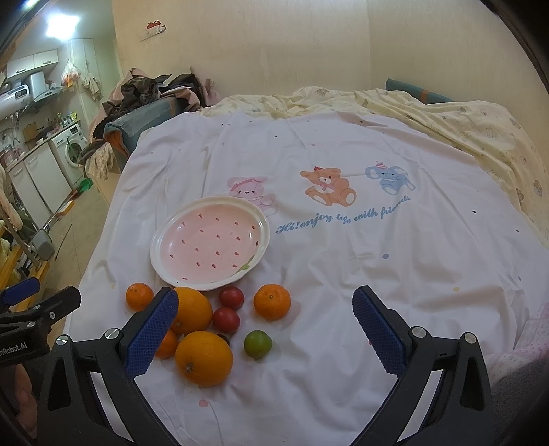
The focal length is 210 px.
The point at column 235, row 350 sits 21 cm from the camera.
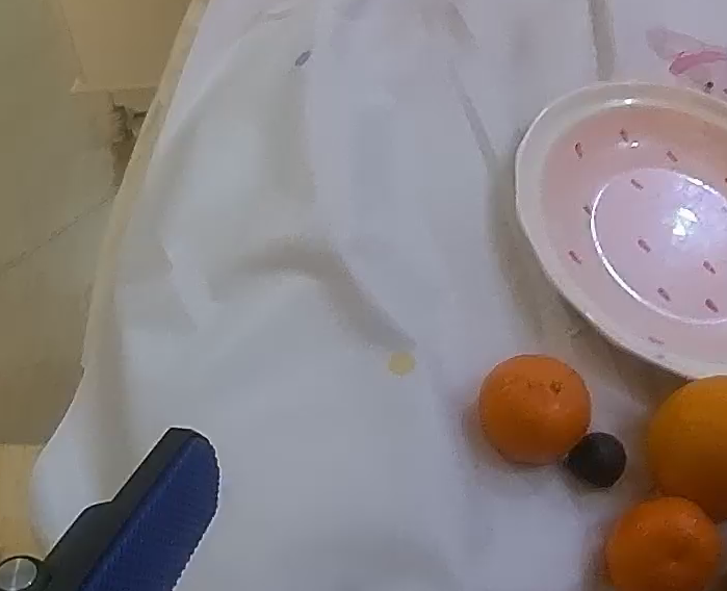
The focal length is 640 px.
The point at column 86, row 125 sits 110 cm from the camera.
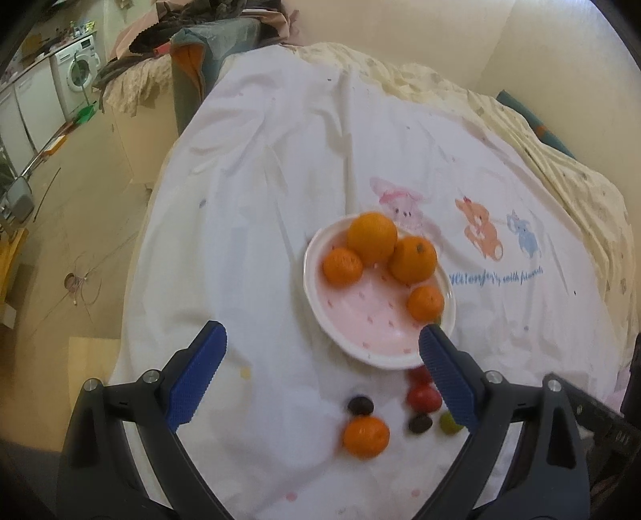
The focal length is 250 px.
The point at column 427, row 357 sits 10 cm from the camera.
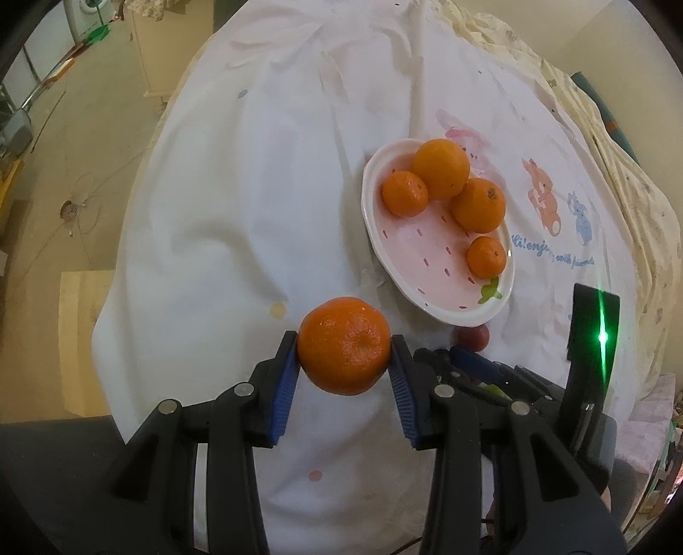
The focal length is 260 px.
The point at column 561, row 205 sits 35 cm from the camera.
